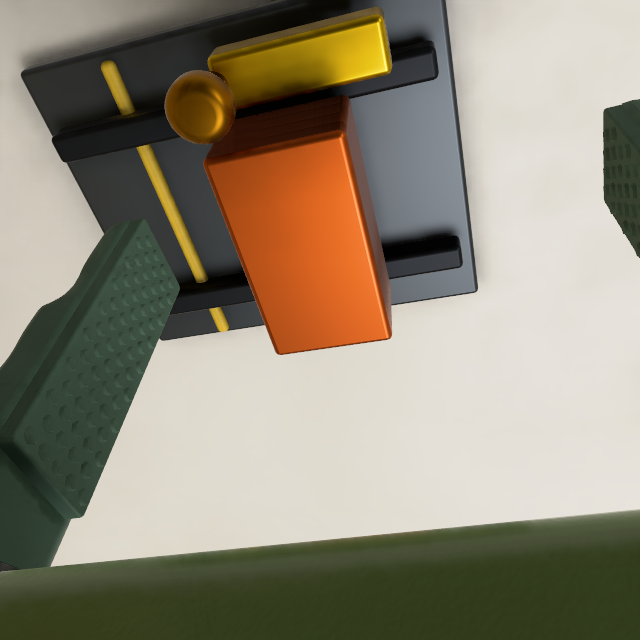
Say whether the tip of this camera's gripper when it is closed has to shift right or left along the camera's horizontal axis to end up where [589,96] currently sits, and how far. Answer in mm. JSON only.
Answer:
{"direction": "right", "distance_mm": 79}

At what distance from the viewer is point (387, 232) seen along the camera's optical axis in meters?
0.231

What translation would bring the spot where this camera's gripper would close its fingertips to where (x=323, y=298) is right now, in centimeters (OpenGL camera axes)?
(-1.0, -1.9, -4.6)

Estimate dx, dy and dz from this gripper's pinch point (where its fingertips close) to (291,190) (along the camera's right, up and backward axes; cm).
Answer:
(-1.8, 1.0, -2.4)

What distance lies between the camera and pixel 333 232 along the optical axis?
0.575ft

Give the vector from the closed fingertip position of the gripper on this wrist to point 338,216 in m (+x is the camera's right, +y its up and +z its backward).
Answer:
(-0.005, 0.003, -0.028)

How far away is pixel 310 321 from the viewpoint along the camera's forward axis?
19.6 centimetres

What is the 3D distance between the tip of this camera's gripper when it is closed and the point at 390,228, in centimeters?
8.8

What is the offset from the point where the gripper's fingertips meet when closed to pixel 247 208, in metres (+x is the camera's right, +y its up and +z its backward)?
(-0.031, 0.005, -0.029)

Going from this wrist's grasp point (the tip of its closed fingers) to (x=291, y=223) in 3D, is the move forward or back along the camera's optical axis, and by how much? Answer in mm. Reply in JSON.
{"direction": "forward", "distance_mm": 31}

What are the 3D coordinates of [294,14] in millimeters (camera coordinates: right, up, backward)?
(-8, 93, -186)

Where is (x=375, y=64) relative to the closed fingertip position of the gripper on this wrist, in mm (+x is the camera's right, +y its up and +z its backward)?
(4, 44, -23)

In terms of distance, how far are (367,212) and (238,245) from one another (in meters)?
0.039

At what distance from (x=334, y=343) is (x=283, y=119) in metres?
0.072

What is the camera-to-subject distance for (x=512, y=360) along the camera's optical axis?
0.277m

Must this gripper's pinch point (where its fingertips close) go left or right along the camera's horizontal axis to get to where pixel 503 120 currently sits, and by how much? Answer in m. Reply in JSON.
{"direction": "right", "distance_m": 0.052}

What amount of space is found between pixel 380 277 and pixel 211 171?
60 mm

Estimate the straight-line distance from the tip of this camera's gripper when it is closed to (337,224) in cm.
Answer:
3.0

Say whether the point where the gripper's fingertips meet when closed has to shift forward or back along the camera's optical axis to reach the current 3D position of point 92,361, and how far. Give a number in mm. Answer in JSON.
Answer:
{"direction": "back", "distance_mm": 25}

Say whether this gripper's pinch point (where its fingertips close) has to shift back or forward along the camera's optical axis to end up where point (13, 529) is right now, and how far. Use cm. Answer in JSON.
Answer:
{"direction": "back", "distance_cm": 4.8}
